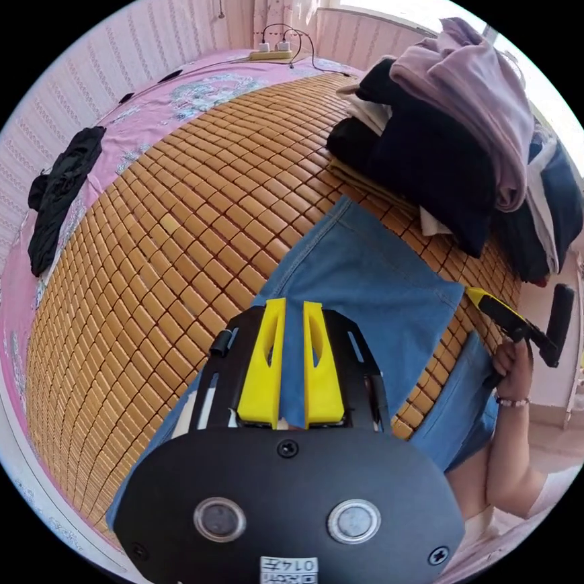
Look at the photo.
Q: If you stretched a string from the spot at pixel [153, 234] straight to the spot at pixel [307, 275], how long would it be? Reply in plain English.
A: My estimate is 0.230 m.
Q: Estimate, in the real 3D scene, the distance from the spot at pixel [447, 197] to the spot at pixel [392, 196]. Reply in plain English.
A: About 0.080 m.
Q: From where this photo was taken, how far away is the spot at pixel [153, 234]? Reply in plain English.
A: I'd estimate 0.225 m.
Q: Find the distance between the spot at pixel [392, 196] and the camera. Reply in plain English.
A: Looks like 0.229 m.
